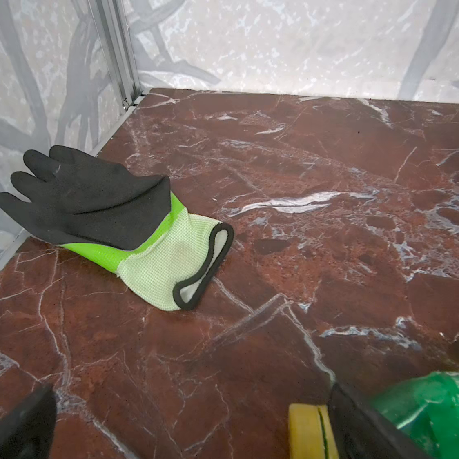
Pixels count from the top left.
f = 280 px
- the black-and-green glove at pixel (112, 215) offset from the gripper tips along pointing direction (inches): 6.3
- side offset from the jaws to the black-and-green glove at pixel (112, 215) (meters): left by 0.065
